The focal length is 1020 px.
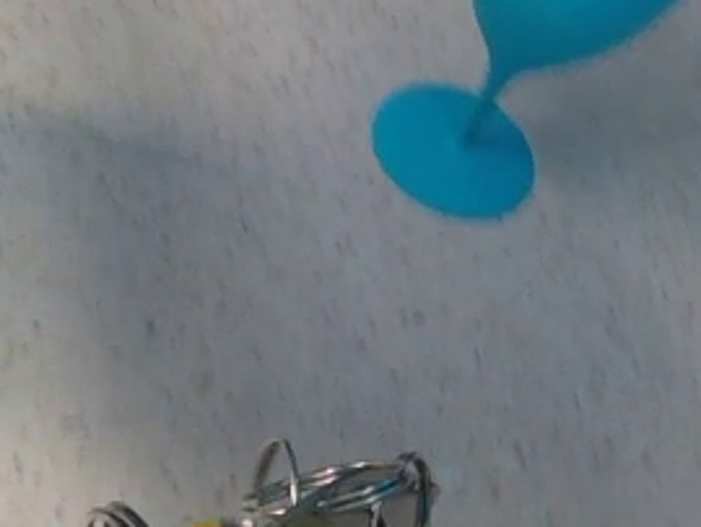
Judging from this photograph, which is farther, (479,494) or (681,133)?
(681,133)

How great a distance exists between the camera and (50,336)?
345 mm

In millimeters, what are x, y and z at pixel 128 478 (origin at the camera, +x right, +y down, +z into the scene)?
(-73, 71, 327)

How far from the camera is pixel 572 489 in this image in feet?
1.244

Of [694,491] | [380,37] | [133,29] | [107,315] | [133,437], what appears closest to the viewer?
[133,437]

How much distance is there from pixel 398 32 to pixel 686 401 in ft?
0.684

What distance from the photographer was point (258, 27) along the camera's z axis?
18.07 inches

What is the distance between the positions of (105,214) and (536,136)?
20.4cm

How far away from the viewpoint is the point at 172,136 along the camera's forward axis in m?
0.410

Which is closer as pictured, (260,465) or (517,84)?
(260,465)

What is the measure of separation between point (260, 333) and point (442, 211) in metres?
0.104

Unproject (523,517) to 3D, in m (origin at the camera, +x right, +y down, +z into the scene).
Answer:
(0.060, 0.090, 0.366)

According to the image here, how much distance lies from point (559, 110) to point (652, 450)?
169mm

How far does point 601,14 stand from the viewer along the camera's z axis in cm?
34.3

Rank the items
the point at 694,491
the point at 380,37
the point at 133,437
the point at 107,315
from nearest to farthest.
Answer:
the point at 133,437 → the point at 107,315 → the point at 694,491 → the point at 380,37

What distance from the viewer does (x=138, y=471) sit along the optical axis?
0.329 meters

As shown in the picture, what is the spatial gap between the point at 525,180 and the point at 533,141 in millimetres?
27

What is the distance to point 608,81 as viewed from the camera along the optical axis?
51.2 cm

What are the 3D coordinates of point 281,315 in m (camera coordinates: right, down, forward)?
(-0.026, 0.020, 0.380)

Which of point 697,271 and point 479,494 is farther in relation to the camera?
point 697,271

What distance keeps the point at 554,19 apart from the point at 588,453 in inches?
6.24

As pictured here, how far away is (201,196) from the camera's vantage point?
39.8 cm

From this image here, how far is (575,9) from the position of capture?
342 mm
